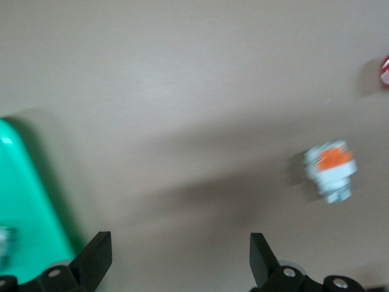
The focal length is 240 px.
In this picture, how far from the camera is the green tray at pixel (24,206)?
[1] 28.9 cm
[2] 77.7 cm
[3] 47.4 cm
1
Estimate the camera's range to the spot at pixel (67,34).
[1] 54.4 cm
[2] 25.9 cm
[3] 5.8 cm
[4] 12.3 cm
2
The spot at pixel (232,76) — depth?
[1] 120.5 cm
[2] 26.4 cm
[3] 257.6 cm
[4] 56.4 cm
2
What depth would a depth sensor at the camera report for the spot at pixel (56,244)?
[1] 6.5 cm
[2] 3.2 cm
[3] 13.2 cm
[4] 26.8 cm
4
